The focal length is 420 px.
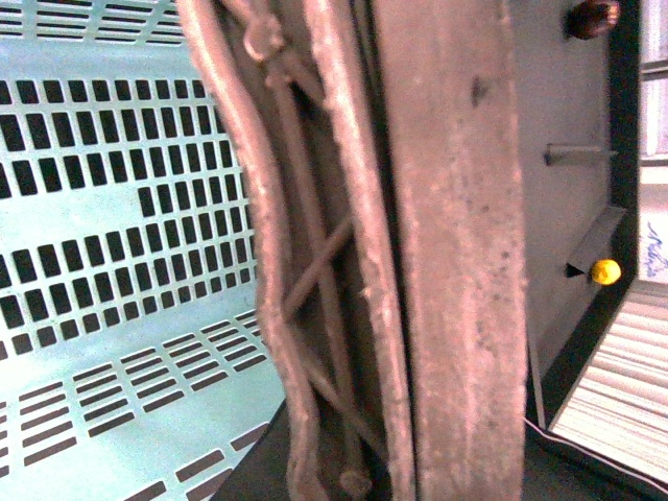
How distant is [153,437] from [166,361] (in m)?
0.062

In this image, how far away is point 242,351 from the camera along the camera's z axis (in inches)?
10.95

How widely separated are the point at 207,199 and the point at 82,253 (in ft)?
0.304

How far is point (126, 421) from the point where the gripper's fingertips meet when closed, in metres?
0.190

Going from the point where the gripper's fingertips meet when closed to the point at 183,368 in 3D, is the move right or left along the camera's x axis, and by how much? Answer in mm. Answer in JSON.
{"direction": "left", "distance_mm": 105}

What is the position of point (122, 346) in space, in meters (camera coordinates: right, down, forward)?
(-0.145, 0.062, 0.285)

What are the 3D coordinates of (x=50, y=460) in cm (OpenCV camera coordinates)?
(-14.0, 10.2, 20.4)

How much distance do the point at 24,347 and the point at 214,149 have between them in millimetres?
182

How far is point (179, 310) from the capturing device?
0.313 metres

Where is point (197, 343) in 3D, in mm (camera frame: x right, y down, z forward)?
(-94, 61, 288)

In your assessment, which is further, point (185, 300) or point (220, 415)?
point (185, 300)

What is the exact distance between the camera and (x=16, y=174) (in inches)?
9.62

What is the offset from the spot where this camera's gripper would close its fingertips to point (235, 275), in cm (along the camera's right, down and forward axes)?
(-9.0, -0.5, 24.1)

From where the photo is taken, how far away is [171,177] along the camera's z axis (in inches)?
11.86

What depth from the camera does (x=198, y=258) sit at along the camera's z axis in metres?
0.323

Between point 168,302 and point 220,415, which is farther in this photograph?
point 168,302

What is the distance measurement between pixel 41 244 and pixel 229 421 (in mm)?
161

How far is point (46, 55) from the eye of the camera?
9.42 inches

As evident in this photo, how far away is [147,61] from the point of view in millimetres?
271

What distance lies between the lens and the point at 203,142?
1.019ft

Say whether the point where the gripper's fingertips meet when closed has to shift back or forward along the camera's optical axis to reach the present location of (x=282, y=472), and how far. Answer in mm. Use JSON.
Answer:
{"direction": "back", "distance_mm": 43}

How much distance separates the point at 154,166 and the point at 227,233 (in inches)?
2.90

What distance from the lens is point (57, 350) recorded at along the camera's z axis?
26.8 cm

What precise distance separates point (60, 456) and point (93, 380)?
57 mm
